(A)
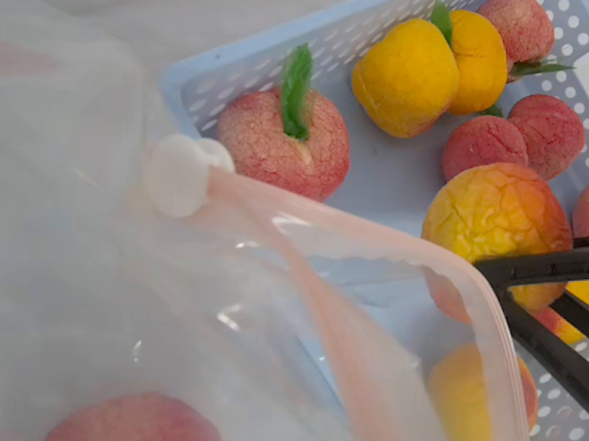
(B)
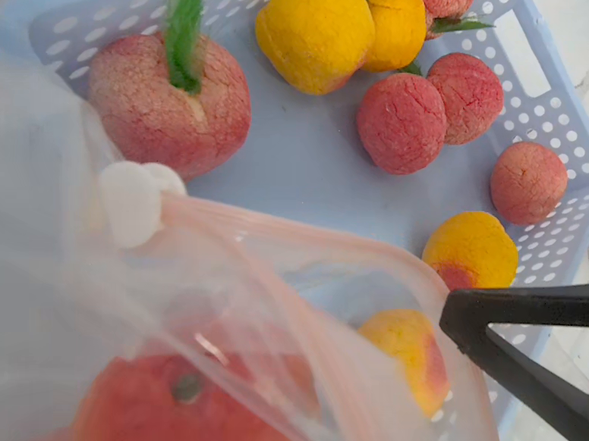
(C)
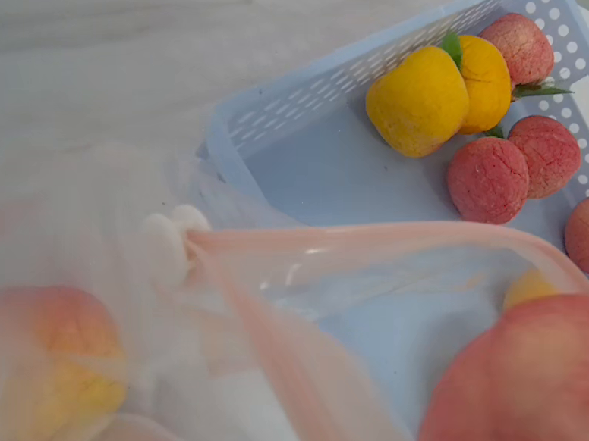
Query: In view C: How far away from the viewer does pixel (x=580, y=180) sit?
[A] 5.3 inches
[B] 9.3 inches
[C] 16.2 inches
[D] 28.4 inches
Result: [C] 16.2 inches
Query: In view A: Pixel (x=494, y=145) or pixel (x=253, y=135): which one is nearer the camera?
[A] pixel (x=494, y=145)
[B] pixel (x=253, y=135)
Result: [B] pixel (x=253, y=135)
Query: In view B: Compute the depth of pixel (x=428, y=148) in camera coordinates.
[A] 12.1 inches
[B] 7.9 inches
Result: [A] 12.1 inches
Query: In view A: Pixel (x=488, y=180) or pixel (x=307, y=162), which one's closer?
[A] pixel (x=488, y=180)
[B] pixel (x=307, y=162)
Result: [A] pixel (x=488, y=180)
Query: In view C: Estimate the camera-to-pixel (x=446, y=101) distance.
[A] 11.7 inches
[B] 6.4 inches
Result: [A] 11.7 inches
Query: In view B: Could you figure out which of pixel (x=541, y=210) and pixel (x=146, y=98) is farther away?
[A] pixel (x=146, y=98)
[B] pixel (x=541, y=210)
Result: [B] pixel (x=541, y=210)
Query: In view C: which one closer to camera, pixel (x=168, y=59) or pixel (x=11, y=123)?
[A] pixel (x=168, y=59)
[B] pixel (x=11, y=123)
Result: [B] pixel (x=11, y=123)
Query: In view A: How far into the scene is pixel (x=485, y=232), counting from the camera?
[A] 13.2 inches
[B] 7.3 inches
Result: [B] 7.3 inches
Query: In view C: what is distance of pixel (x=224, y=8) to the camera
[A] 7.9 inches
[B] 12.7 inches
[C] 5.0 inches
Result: [B] 12.7 inches
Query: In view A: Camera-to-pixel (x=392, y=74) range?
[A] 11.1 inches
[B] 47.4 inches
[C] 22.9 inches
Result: [A] 11.1 inches
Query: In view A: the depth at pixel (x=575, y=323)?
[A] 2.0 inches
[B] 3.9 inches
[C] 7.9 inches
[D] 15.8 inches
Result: [C] 7.9 inches
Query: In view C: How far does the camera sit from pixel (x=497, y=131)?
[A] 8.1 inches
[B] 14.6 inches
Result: [B] 14.6 inches
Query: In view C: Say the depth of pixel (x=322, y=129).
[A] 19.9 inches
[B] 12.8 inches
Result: [B] 12.8 inches
